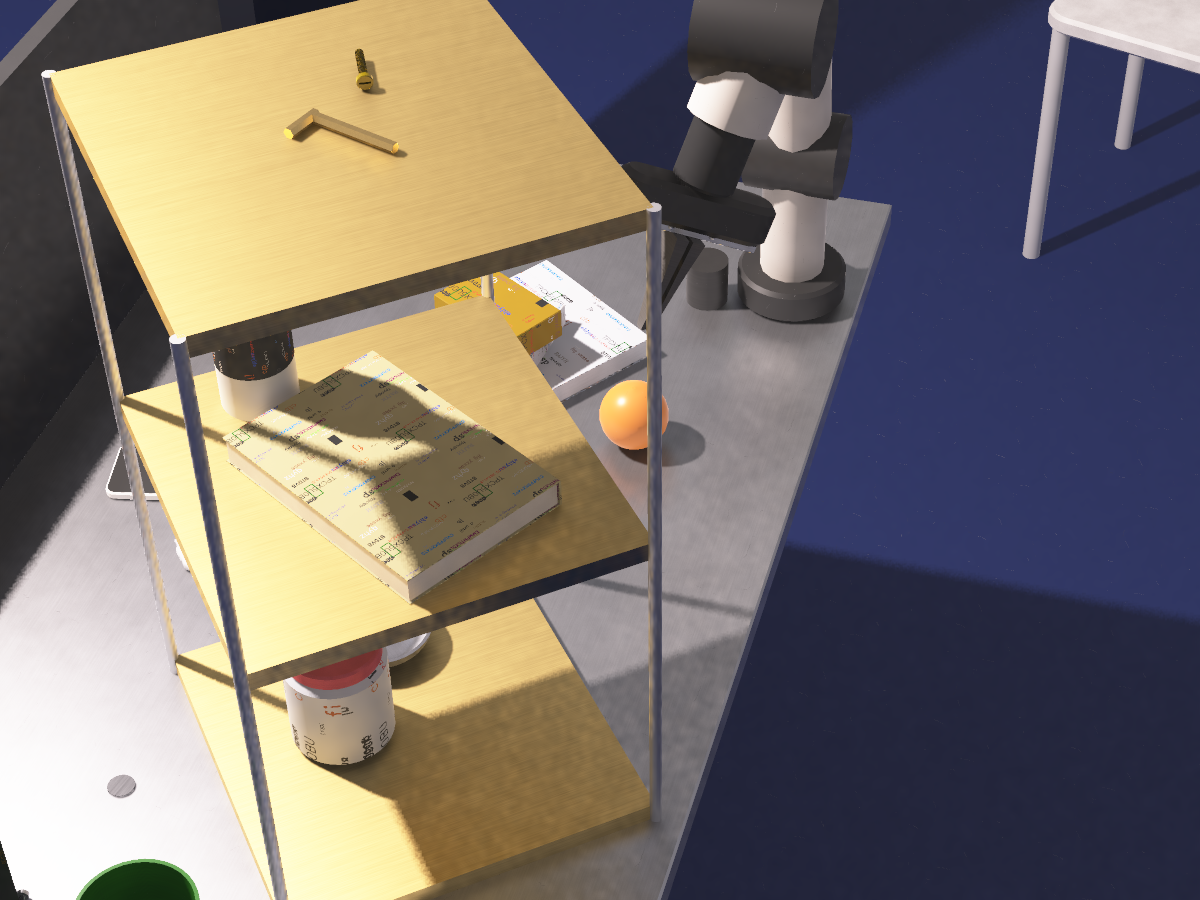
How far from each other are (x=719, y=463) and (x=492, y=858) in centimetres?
50.9

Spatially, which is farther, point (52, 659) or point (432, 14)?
point (52, 659)

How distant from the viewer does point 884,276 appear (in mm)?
3673

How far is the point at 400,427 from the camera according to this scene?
63.94 inches

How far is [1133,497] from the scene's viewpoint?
3.262m

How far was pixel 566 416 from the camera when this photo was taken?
1666mm

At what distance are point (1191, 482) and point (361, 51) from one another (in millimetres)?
2087

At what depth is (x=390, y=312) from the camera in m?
2.256

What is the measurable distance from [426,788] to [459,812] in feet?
0.121

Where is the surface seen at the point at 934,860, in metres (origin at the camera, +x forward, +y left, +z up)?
(2.774, -0.417, -0.512)

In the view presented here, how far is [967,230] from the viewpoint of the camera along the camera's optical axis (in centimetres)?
376.4

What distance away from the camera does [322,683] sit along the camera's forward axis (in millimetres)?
1723

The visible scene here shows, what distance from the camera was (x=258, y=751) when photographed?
1.519 meters

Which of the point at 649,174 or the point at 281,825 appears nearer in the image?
the point at 649,174

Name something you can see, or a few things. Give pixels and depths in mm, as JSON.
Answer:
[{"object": "bolt", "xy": [363, 75], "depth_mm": 1471}, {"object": "coin", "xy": [121, 786], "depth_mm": 1795}]

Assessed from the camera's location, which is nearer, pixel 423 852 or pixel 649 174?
pixel 649 174

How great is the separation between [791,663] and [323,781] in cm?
134.1

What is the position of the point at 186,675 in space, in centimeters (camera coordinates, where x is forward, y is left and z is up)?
(186.5, 34.7, -18.9)
